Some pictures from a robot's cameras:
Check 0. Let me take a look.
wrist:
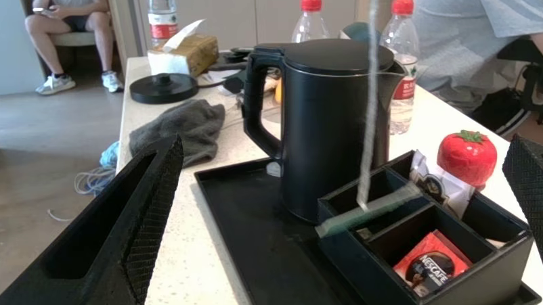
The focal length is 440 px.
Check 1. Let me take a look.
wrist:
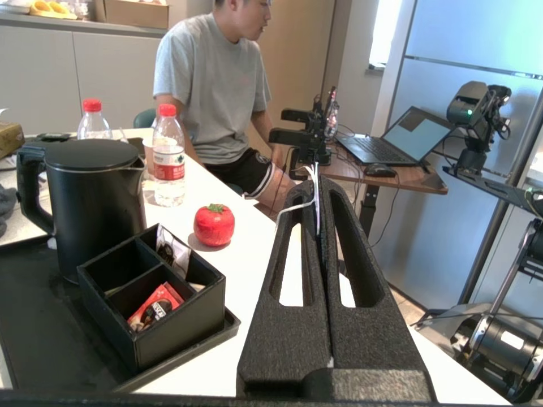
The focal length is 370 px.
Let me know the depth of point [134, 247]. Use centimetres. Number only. 53.4
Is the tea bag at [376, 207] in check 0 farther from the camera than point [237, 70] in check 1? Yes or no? No.
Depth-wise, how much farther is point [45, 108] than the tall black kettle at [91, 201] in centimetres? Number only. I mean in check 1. 150.4
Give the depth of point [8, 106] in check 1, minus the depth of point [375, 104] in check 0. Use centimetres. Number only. 146.2
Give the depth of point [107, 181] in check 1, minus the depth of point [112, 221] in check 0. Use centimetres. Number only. 39.9
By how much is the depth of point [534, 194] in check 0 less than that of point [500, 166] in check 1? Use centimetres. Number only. 127.7
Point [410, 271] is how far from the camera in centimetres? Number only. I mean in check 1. 176.3
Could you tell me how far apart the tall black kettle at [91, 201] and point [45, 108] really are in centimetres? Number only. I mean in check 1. 186.3
